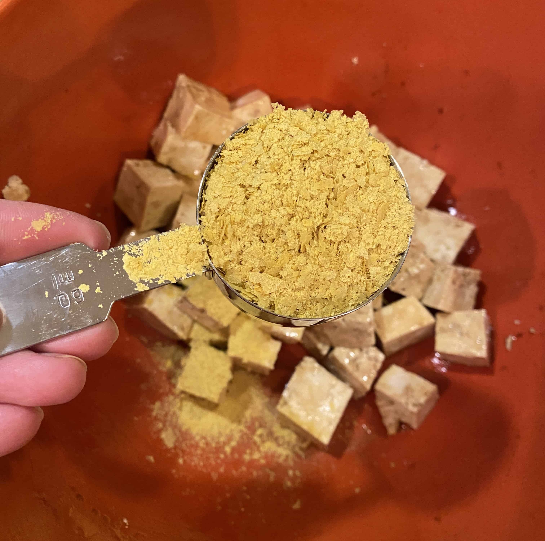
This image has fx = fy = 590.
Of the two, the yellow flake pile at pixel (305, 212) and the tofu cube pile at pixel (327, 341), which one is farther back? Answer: The tofu cube pile is further.
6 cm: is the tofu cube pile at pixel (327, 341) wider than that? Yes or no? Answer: Yes
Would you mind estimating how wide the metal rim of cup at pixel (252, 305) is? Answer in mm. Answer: 54 mm wide.
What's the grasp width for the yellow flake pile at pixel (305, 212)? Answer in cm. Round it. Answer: About 5 cm.
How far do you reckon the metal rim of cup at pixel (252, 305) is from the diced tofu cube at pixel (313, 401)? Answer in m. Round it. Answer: It comes to 0.07 m.
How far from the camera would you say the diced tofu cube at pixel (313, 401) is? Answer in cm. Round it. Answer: About 20 cm.
